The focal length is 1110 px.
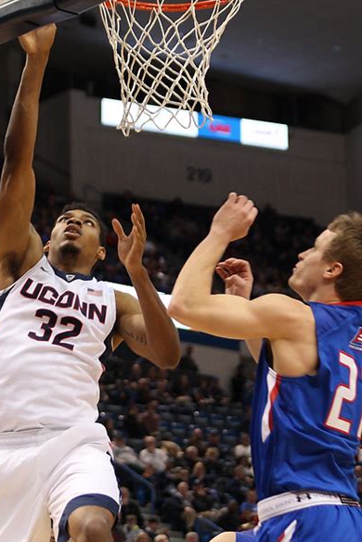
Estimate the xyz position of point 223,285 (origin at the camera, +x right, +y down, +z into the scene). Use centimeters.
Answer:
(86, 30, 2264)

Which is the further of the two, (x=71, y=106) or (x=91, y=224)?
(x=71, y=106)

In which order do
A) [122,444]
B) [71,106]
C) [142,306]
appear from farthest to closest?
[71,106]
[122,444]
[142,306]

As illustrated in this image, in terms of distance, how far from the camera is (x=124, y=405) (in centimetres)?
1553

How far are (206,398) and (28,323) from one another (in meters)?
13.3

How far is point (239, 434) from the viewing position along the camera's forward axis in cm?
1672

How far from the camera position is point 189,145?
24.9 m

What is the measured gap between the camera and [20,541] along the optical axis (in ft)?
14.1

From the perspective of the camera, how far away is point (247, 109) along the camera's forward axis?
84.6 ft

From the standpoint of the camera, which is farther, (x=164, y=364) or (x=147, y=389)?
(x=147, y=389)

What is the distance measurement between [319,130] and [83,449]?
22.7 m

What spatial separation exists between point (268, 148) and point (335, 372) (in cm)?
2207

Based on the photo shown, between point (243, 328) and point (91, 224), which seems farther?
point (91, 224)

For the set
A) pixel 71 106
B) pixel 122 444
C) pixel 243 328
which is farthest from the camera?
pixel 71 106

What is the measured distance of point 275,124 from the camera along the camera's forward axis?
1019 inches

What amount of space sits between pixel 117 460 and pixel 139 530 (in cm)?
150

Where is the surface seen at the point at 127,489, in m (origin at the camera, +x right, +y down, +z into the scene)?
(-0.61, 2.51, 12.74)

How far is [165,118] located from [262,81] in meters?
6.92

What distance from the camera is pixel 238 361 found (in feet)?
67.0

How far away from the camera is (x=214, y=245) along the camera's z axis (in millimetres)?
4052

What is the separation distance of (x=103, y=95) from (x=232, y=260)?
20.2m

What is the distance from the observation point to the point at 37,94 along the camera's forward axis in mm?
4712

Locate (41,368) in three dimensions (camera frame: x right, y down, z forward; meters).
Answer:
(-0.57, 0.40, 4.53)
